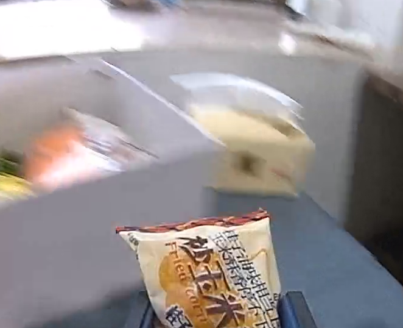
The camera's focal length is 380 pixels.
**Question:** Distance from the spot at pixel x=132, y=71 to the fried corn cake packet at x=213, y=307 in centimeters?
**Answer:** 39.4 centimeters

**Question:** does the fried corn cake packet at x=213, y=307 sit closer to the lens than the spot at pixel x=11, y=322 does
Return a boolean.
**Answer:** true

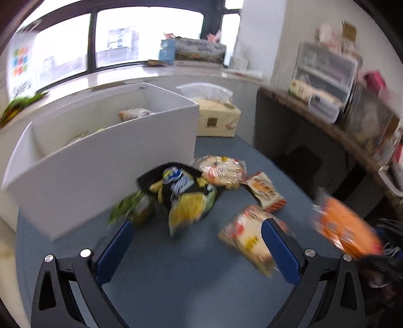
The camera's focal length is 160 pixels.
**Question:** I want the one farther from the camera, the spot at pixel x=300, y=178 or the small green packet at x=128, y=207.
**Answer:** the spot at pixel x=300, y=178

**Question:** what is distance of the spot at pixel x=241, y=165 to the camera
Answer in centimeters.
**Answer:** 27.8 centimeters

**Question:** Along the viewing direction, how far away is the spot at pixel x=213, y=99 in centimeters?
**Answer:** 34.1 centimeters

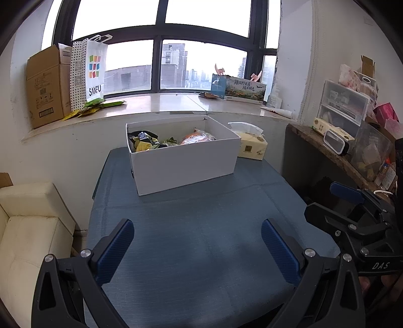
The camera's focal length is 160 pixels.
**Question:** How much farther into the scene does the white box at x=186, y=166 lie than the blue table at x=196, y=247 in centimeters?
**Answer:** 10.3 centimeters

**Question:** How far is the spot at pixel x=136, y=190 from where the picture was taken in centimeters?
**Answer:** 35.4 centimeters

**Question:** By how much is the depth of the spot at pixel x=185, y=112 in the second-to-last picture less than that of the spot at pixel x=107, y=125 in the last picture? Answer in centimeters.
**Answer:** 27.8 centimeters

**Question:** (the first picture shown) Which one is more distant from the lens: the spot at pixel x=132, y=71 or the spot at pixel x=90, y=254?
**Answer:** the spot at pixel x=132, y=71

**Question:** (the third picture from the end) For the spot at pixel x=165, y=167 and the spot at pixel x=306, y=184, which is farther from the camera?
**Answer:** the spot at pixel x=306, y=184

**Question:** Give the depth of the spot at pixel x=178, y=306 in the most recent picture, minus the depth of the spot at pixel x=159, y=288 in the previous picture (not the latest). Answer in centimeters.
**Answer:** 3.9 centimeters

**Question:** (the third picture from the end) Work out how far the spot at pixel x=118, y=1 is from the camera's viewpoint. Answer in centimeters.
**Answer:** 69.7 centimeters

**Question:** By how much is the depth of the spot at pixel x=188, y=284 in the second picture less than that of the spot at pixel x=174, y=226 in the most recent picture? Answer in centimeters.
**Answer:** 15.9 centimeters

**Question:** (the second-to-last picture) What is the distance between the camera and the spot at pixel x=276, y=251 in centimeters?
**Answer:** 8.2 centimeters

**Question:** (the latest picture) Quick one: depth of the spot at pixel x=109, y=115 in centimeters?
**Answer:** 47.9 centimeters

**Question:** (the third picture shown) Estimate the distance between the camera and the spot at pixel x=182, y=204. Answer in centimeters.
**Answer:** 35.7 centimeters

